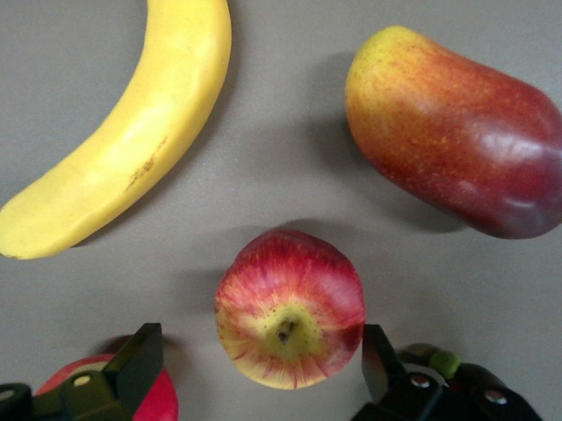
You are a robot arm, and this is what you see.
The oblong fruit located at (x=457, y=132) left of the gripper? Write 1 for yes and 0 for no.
0
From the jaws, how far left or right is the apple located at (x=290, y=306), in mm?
Right by 13mm.
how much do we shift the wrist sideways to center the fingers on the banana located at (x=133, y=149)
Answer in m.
Left by 0.059m.
